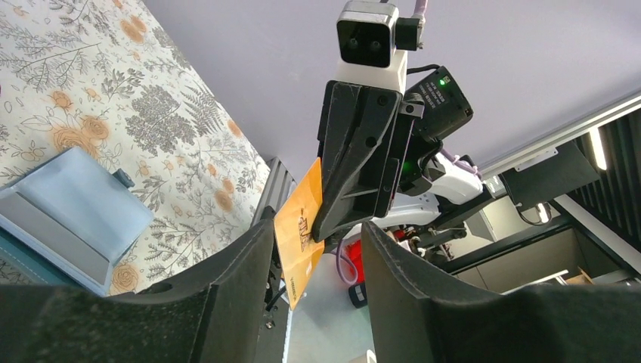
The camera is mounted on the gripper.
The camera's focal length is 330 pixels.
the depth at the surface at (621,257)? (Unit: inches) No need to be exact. 127 inches.
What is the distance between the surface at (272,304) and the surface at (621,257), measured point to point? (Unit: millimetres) 4164 millimetres.
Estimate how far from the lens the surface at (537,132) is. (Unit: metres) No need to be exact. 0.76 metres.
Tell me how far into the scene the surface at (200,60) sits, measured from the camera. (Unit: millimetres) 682 millimetres.
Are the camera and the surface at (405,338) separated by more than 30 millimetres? Yep.
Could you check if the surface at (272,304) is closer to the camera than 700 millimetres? Yep.
